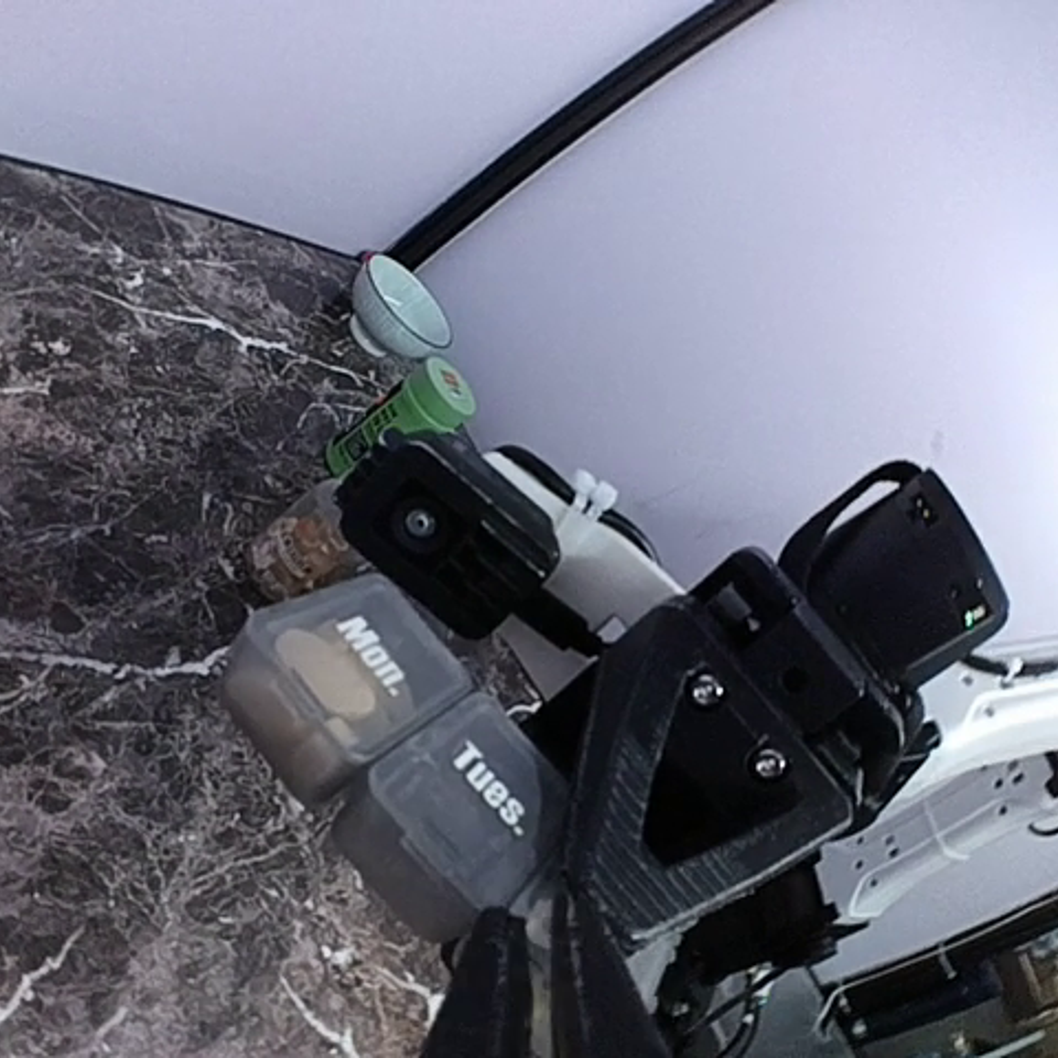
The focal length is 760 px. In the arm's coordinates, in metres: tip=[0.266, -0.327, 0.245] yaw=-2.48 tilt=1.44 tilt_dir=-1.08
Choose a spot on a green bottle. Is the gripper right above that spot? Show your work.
Green bottle: pixel (433, 402)
Spot straight below the gripper: (11, 1034)
Gap right in the image ≈ 0.059 m
Gap up in the image ≈ 0.411 m
Image right, in the arm's axes = (cos(yaw), sin(yaw)) = (cos(-2.48), sin(-2.48)) = (-0.789, -0.614)
Image up, in the arm's axes = (-sin(yaw), cos(yaw)) = (0.614, -0.789)
Move = gap right × image right + gap up × image up = 0.059 × (-0.789, -0.614) + 0.411 × (0.614, -0.789) = (0.206, -0.361) m
Target = tip + move = (0.266, -0.327) + (0.206, -0.361) = (0.472, -0.688) m
Distance to move = √(0.206² + (-0.361)²) = 0.416 m
Lined up (within 0.02 m)? 0.416 ≥ 0.02, so no
